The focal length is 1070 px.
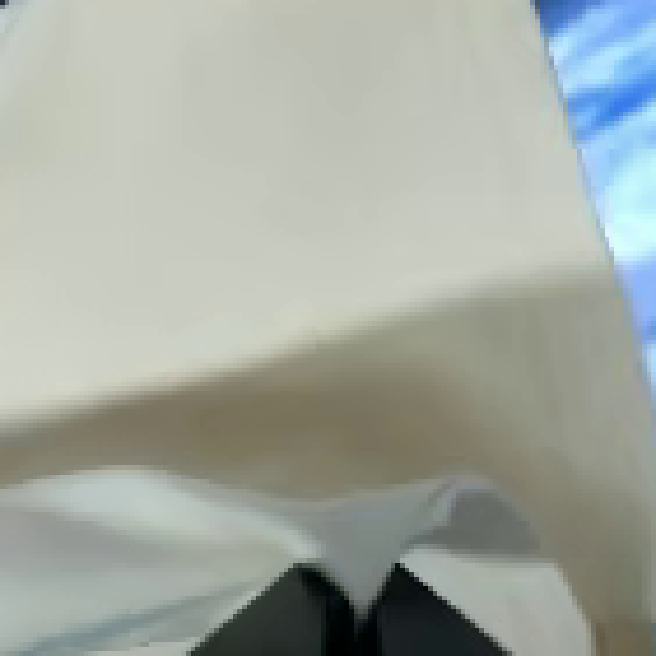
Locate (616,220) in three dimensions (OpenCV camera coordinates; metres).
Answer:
(0.060, -0.022, 0.226)

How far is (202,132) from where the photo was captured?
0.271 metres

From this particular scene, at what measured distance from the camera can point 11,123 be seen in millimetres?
303

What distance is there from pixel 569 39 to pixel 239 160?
0.083 m

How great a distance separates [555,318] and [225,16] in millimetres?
108

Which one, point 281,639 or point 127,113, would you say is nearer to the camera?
point 281,639

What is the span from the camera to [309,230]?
0.847 ft

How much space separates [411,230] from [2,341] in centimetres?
13.3

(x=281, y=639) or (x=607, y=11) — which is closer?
(x=281, y=639)

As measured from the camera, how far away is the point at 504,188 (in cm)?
23.4

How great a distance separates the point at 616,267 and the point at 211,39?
11.3 centimetres

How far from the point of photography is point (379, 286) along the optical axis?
24.7 centimetres

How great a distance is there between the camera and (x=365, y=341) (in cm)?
24.9

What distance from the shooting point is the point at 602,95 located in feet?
0.741

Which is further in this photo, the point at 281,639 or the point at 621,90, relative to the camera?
the point at 621,90

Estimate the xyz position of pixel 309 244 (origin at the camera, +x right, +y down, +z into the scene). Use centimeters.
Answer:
(-0.4, -2.0, 25.8)

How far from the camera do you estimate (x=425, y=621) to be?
13.1 cm

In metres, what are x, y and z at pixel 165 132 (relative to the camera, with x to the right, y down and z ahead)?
(-0.041, -0.049, 0.277)

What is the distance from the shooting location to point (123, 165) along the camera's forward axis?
0.285 m

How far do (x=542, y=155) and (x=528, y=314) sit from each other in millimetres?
33

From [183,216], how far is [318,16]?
60 millimetres
